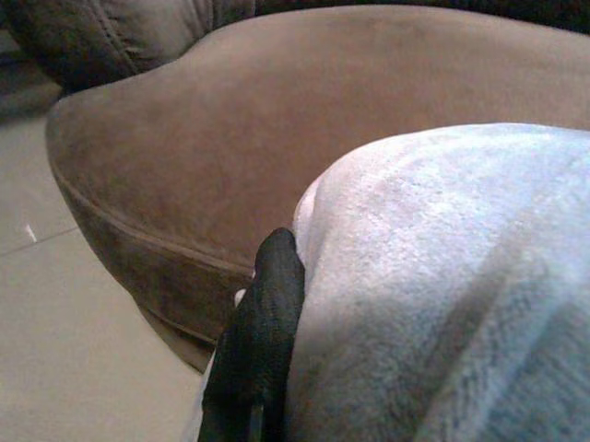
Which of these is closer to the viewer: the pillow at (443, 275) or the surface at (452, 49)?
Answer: In the comparison between the pillow at (443, 275) and the surface at (452, 49), the closer to the camera is the pillow at (443, 275).
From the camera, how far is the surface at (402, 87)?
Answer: The surface at (402, 87) appears at a camera distance of 31.0 cm.
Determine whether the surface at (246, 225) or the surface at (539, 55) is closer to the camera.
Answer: In this photo, of the surface at (246, 225) and the surface at (539, 55), the one closer to the camera is the surface at (246, 225).
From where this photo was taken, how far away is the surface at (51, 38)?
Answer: From the lens, the surface at (51, 38) is about 32.5 cm away.
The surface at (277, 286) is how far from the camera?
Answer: The surface at (277, 286) is at a depth of 6.9 cm.
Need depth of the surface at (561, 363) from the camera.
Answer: The image puts the surface at (561, 363) at a depth of 6.2 cm.
